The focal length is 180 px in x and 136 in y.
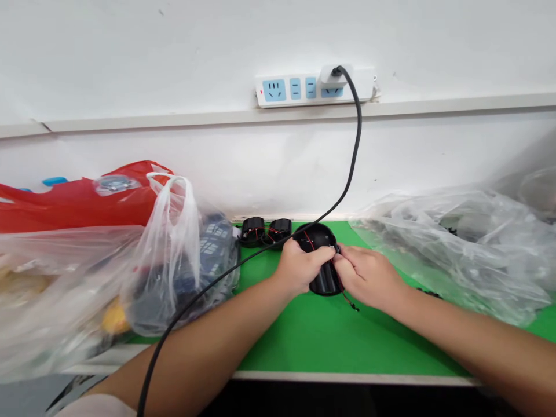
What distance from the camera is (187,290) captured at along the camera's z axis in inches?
9.49

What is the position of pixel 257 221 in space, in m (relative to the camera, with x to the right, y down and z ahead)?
(-0.050, 0.046, 0.499)

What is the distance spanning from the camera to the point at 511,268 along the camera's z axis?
0.230 meters

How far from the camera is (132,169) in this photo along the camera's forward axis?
0.443 m

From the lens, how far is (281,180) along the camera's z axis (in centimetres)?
44.7

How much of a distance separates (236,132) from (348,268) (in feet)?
1.237

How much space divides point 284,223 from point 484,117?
50.5cm

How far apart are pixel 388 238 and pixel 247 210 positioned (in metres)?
0.383

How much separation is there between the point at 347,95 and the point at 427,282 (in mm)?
440

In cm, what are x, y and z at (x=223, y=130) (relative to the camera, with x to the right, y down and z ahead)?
(-10.4, -20.2, 37.7)

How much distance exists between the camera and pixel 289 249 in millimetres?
280

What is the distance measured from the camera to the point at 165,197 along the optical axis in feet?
0.836

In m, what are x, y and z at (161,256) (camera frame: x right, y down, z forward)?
(-0.149, 0.084, 0.259)

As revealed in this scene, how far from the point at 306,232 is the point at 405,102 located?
0.343 m

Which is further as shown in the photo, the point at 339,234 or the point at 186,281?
the point at 339,234

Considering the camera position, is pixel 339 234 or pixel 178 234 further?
pixel 339 234

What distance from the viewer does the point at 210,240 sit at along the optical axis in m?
0.359

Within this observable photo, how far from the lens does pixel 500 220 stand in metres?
0.294

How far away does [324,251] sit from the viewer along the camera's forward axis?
0.246 m

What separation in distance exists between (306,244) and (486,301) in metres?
0.280
